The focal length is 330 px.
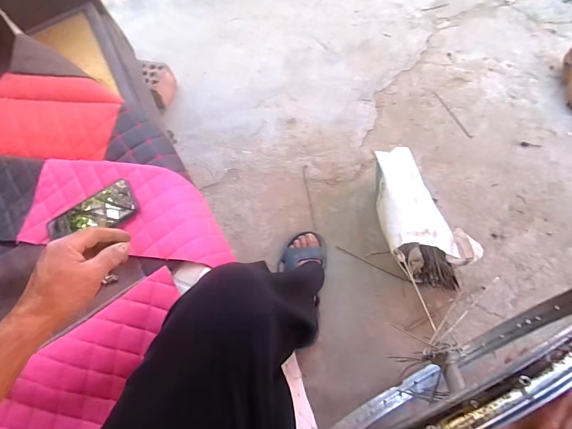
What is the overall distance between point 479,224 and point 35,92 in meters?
1.098

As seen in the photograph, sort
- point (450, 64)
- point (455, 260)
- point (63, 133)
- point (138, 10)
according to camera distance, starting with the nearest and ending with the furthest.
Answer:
1. point (63, 133)
2. point (455, 260)
3. point (450, 64)
4. point (138, 10)

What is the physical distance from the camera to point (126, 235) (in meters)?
0.440

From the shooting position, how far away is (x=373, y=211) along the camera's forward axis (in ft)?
2.964

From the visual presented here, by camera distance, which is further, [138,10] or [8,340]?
[138,10]

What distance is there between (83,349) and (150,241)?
0.181 meters

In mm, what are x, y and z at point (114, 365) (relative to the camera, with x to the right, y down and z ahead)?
(-253, 223, 496)

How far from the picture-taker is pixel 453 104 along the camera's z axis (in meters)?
1.045

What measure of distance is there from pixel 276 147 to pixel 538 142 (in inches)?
30.08

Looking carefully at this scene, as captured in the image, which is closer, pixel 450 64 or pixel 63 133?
pixel 63 133

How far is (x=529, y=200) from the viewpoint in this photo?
2.990ft

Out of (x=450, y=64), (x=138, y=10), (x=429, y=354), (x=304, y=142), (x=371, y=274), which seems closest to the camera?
(x=429, y=354)

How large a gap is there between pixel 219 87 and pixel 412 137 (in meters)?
0.634

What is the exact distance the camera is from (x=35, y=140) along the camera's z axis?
0.654 meters

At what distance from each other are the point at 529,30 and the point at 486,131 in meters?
0.516

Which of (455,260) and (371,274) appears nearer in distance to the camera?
(455,260)

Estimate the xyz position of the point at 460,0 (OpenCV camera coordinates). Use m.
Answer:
(0.643, -0.788, 1.231)

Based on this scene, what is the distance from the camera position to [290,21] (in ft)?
3.905

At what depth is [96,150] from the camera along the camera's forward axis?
64.2 cm

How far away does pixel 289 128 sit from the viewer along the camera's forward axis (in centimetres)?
103.2

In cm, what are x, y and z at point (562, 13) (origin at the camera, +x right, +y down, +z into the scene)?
(99.4, -72.3, 120.1)

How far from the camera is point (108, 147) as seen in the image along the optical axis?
63.1cm

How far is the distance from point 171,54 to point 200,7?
0.237 meters
